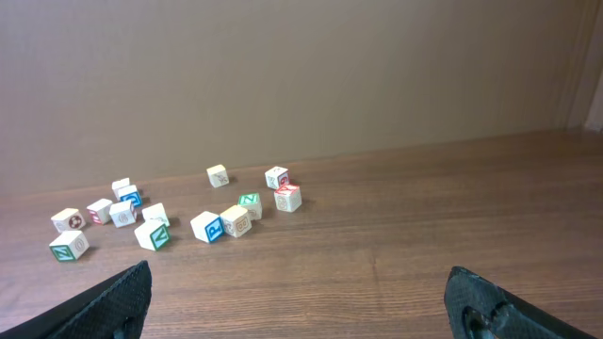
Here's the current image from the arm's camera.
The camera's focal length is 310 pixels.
jaw tips to the green-faced cube at [250, 201] forward along the gripper's axis ... 32.1 cm
range to the pale wooden cube at [205, 224] from gripper tips ... 35.0 cm
the green-faced cube at [250, 201] lateral side relative to the gripper ... left
